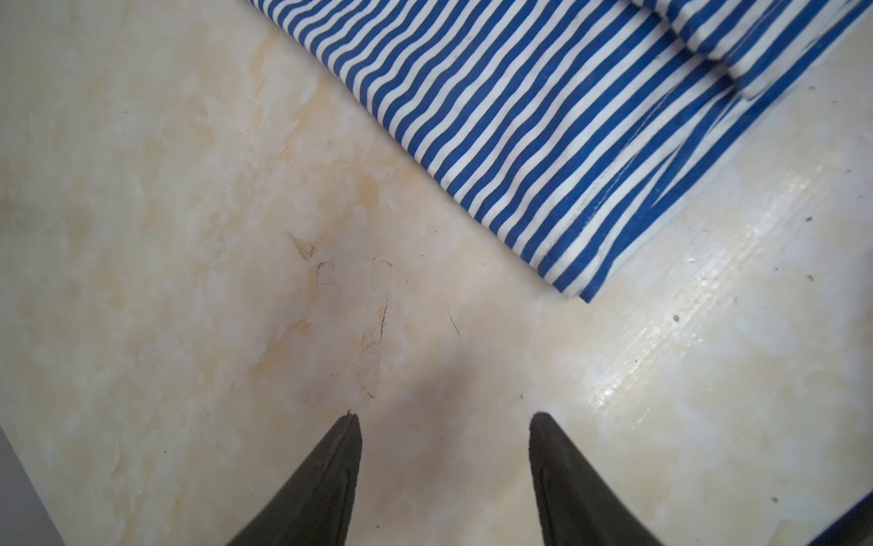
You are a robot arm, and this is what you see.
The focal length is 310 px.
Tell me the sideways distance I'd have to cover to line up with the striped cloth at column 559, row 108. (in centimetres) Looks like 5.2 cm right.
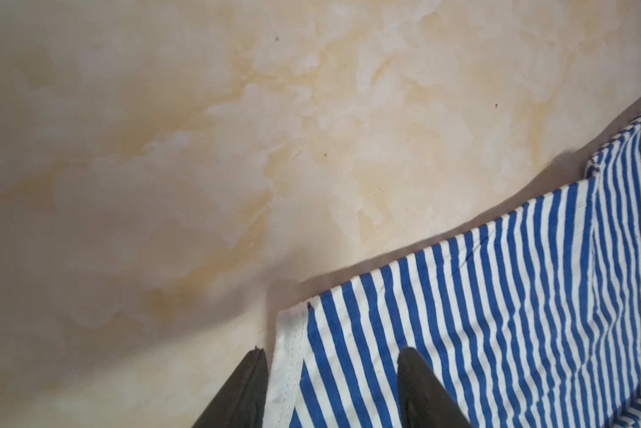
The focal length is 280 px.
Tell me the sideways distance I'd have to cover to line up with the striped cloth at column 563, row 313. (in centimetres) Looks like 14.4 cm right.
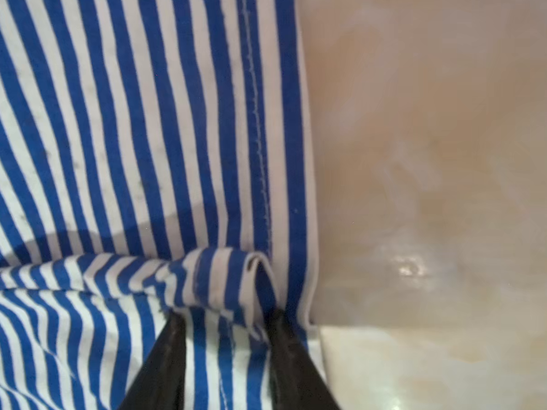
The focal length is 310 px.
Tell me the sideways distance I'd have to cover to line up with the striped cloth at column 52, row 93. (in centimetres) Looks like 5.4 cm left.
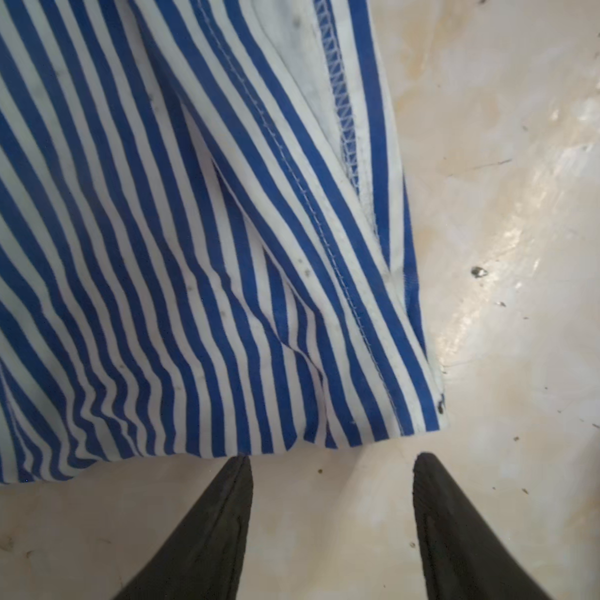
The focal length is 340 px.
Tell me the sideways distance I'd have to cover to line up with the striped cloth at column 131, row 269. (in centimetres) Looks like 6.9 cm left.
